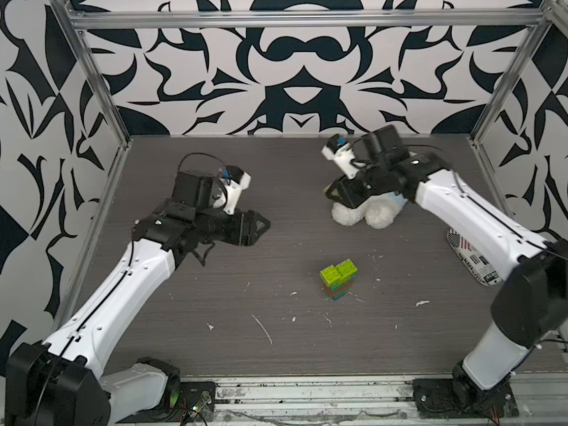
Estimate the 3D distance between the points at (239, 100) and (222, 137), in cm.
15.3
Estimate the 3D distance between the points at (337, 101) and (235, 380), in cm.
81.4
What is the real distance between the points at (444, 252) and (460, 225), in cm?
47.7
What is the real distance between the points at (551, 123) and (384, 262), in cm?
54.9
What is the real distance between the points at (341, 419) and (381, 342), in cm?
17.9
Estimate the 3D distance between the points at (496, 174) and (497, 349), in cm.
76.5
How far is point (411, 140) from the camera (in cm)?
125.6
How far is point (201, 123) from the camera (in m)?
1.229
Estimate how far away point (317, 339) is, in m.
0.836
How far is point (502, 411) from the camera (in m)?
0.737
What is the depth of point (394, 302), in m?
0.888
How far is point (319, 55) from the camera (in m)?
1.060
